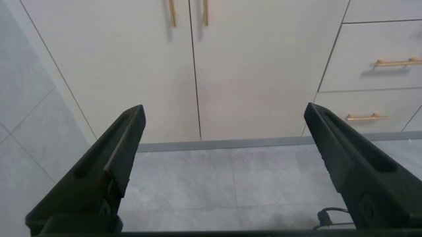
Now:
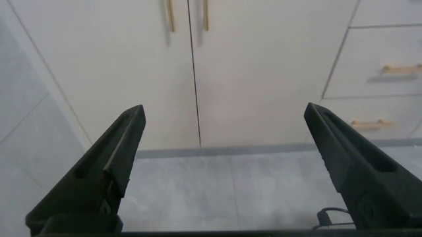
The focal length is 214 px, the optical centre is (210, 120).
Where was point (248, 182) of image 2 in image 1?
[247, 175]
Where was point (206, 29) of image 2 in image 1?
[206, 25]
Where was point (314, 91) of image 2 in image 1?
[310, 88]
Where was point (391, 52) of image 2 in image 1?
[383, 46]
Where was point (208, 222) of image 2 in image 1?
[208, 212]
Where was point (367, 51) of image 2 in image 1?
[360, 46]
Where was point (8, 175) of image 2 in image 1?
[19, 162]
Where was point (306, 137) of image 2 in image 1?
[302, 131]
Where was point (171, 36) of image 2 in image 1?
[172, 31]
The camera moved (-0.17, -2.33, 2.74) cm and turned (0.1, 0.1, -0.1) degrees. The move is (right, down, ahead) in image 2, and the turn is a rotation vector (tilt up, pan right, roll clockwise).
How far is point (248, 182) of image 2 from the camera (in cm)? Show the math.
Match in image 1: (247, 175)
Lens distortion: small
With the camera's turn undone = (247, 175) rotated by (-0.1, -0.1, 0.1) degrees = (247, 175)
Shift in y = 175 - 182 = -7 px, too small to triangulate
Depth by eye ~ 87.3 cm
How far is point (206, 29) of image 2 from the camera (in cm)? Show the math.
Match in image 1: (206, 25)
Lens distortion: small
With the camera's turn undone = (206, 25) rotated by (-0.1, -0.1, 0.1) degrees = (206, 25)
Shift in y = 25 - 29 = -4 px, too small to triangulate
Depth by eye ~ 51.9 cm
